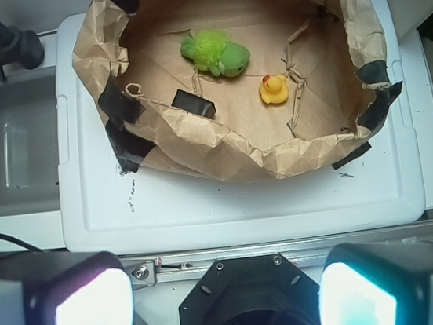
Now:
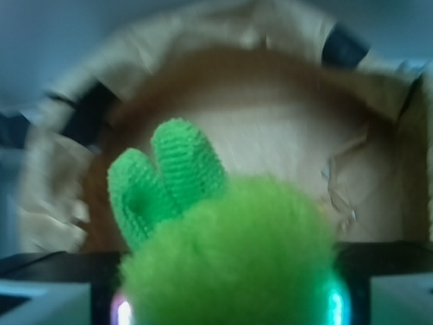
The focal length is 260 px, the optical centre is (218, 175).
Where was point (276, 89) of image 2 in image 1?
[246, 4]
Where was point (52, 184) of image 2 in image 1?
[104, 33]
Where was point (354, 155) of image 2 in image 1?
[301, 45]
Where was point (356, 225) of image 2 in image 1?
[307, 90]
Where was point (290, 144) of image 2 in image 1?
[258, 40]
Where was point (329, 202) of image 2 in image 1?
[288, 77]
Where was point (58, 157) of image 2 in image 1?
[109, 15]
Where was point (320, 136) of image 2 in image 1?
[278, 34]
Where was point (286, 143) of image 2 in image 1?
[256, 40]
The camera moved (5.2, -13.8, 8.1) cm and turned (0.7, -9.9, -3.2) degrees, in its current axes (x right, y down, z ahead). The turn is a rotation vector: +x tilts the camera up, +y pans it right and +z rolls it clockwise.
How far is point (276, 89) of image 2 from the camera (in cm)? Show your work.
Match in image 1: (246, 4)
Lens distortion: too large to triangulate
Estimated depth ~ 24.1 cm
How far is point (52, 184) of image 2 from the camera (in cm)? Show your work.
Match in image 1: (104, 33)
Lens distortion: too large to triangulate
Estimated depth ~ 16.4 cm
